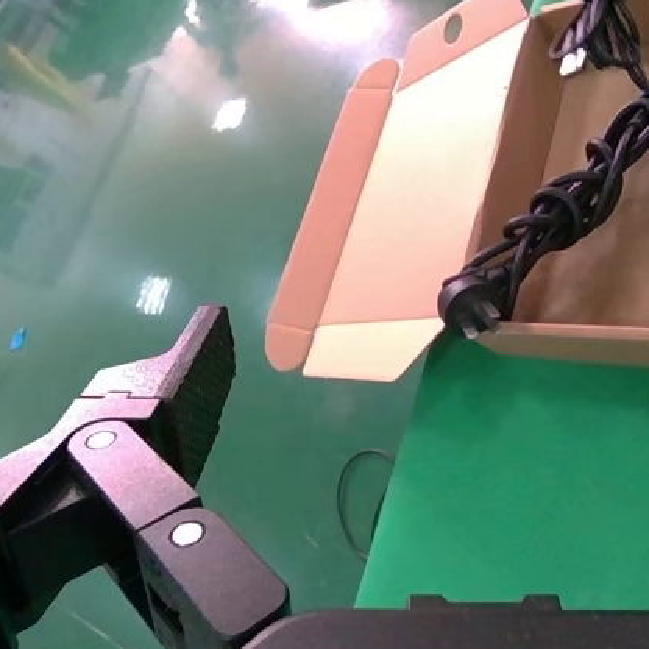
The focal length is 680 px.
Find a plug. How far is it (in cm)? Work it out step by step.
Position in the image: (468, 294)
Endpoints: (440, 317), (499, 292)
Size in pixels = √((499 - 440)² + (317 - 292)²) = 64 px
Real size ≈ 3.5 cm
Depth = focal length × real size / size in pixels = 680 × 3.5 / 64 = 37.2 cm
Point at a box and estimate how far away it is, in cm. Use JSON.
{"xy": [464, 125], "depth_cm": 49.8}
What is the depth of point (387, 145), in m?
0.569
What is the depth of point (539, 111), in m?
0.474
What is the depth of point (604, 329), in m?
0.334
